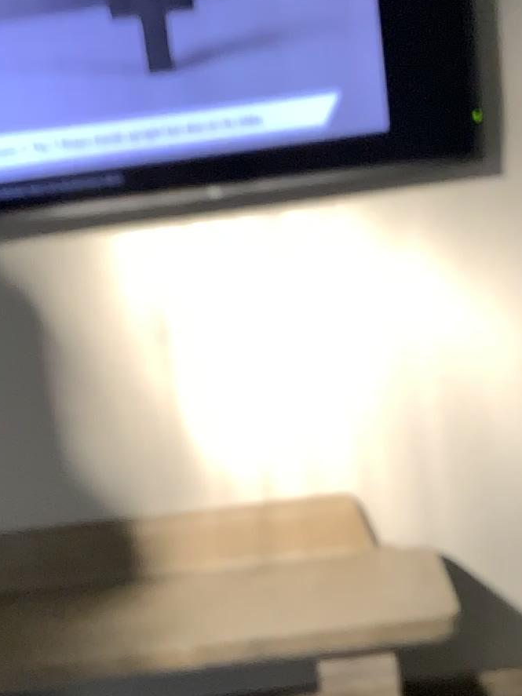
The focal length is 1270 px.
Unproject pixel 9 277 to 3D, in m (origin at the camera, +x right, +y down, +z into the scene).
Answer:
(-0.63, -0.17, 3.18)

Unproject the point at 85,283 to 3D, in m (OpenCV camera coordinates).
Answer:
(-0.44, -0.16, 3.18)

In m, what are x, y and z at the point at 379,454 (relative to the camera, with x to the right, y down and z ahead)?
(0.30, 0.27, 3.25)

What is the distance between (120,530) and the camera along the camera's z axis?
326cm

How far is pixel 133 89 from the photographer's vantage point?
3013 millimetres

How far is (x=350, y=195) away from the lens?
312 centimetres

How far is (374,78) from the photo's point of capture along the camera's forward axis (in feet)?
9.85

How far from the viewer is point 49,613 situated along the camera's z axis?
309cm

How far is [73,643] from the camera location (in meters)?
2.85

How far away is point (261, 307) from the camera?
318cm

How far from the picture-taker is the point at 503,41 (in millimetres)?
3071

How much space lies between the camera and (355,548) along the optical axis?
10.6 ft
